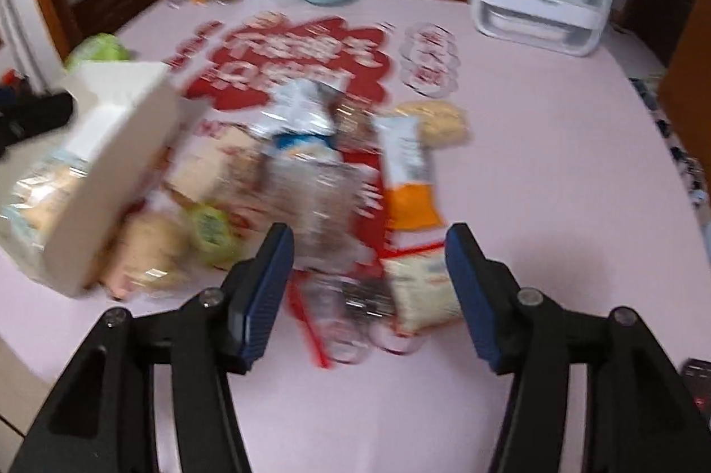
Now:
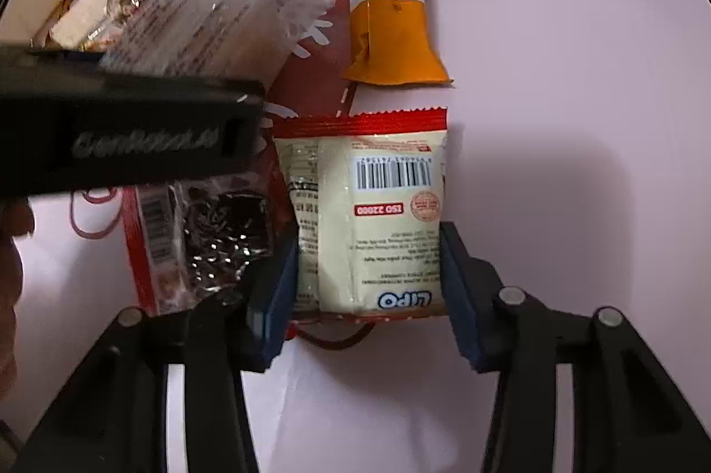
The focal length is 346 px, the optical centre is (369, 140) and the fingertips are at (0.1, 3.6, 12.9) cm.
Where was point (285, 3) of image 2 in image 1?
[354, 188]
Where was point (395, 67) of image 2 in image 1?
[414, 220]
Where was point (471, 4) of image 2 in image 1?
[454, 171]
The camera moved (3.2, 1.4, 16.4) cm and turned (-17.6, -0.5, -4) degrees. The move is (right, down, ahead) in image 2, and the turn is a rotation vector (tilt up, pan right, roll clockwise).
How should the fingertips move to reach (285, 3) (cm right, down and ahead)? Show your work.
Same point in image 1: (354, 188)
Lens distortion: too large to triangulate
Depth ≈ 16.7 cm
Right of the camera ≈ -4.4 cm
Down from the camera ≈ -7.2 cm
From the fingertips = (right, down, depth) - fingertips = (-4.4, -7.2, 16.7) - (0.1, 3.6, 12.9) = (-4.5, -10.8, 3.8) cm
Would the fingertips close on that exact spot? no
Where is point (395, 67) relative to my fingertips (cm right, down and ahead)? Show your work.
Same point in image 1: (414, 220)
Lens distortion: too large to triangulate
Depth ≈ 16.3 cm
Right of the camera = (x - centre x) · depth / focal length = (395 - 369) · 16.3 / 346 = 1.2 cm
Down from the camera = (y - centre y) · depth / focal length = (67 - 140) · 16.3 / 346 = -3.4 cm
From the fingertips = (right, down, depth) - fingertips = (1.2, -3.4, 16.3) - (0.1, 3.6, 12.9) = (1.1, -7.0, 3.4) cm
Would the fingertips close on that exact spot? no
